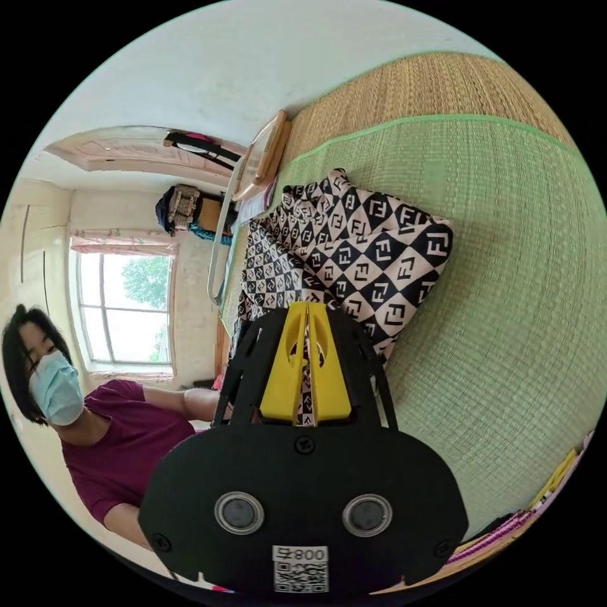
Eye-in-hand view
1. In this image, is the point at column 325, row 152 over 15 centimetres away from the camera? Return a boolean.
True
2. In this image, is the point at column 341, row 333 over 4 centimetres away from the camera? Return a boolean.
True
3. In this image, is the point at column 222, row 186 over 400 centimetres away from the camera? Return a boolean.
False
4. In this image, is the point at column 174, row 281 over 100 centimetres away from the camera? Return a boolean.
True
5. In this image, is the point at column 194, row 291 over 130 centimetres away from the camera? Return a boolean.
True
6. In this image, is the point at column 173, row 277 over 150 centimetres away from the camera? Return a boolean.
True
